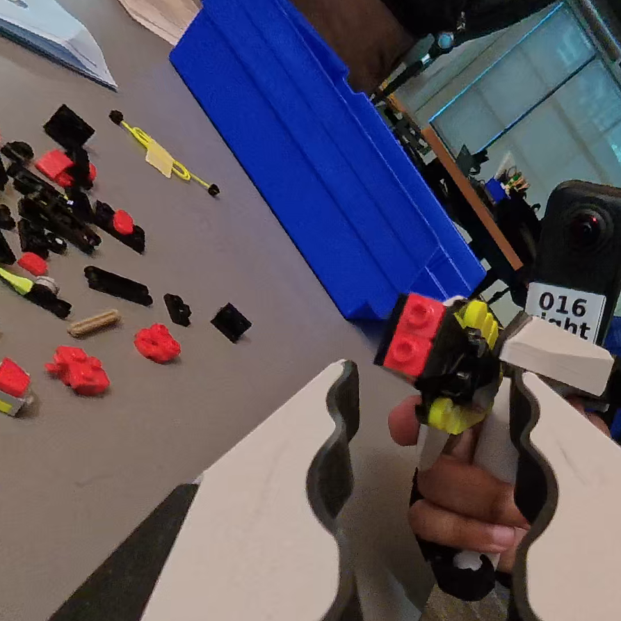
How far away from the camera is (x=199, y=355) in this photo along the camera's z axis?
0.287 m

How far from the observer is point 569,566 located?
2.62 inches

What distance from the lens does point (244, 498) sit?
0.299ft

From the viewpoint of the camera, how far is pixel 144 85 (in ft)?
1.542

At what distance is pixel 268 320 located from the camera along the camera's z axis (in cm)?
36.5

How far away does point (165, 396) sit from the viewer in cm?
24.7

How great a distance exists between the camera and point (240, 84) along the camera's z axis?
520 mm

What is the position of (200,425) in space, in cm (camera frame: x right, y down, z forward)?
(-4.4, 5.2, 25.0)

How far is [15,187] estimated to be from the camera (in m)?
0.274

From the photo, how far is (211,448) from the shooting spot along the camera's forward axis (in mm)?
245
